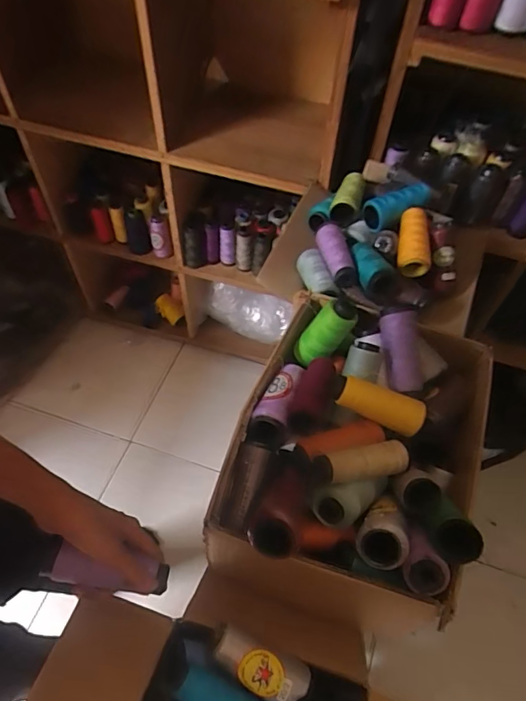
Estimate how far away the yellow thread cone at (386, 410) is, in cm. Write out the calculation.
Opposite edges: (339, 390), (425, 423)
Real size ≈ 11.0 cm
Size in the image = √((425 - 339)² + (423 - 390)²) = 92 px
Focal length ≈ 470 px
Distance from the camera = focal length · real size / size in the image = 470 · 11.0 / 92 = 56.2 cm
